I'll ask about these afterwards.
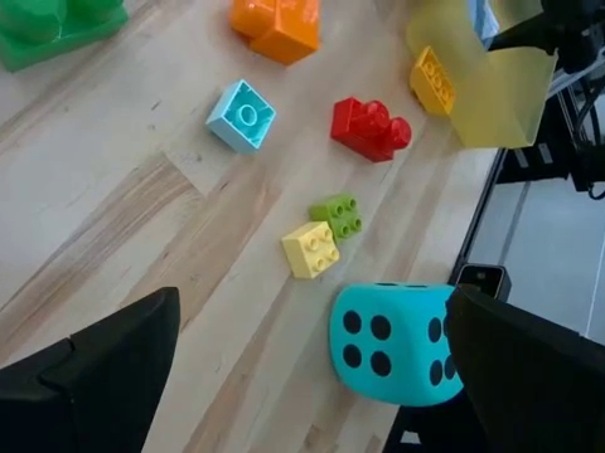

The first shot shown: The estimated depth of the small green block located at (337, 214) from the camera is 12.0 in.
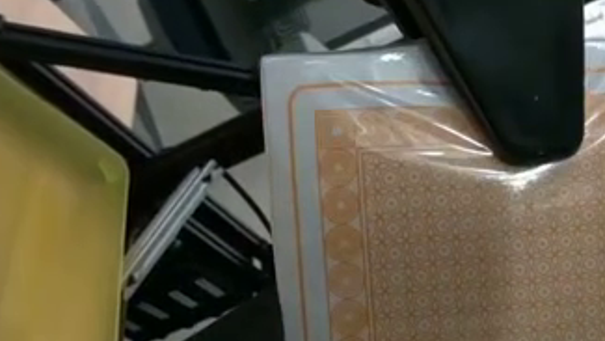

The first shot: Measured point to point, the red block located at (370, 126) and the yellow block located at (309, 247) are 4.4 in apart.
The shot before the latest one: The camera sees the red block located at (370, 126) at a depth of 12.7 in.
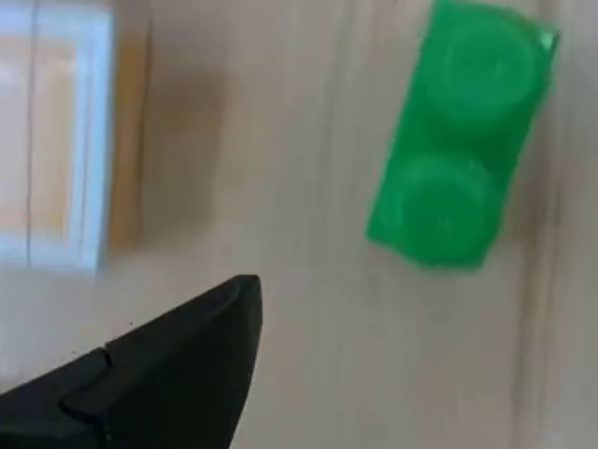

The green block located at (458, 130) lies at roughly 4.7 in from the camera.
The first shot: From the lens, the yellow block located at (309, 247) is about 11.2 in away.
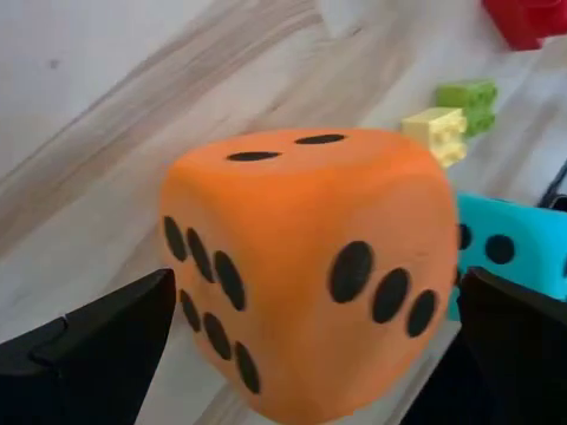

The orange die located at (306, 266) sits 3.5 in from the camera.
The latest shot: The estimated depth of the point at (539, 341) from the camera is 2.9 in.
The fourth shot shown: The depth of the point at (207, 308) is 4.7 in.
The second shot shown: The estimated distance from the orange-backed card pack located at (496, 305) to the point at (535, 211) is 0.6 in.
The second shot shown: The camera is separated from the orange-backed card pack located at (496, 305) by 3.3 in.
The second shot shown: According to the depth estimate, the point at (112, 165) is 22.8 in from the camera.
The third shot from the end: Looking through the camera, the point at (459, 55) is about 3.2 in away.
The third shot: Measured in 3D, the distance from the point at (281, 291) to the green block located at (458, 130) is 3.0 in.
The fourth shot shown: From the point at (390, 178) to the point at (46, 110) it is 4.1 in.
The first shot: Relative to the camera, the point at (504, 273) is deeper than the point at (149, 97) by 7.6 in.
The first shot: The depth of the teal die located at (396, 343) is 10.9 in.
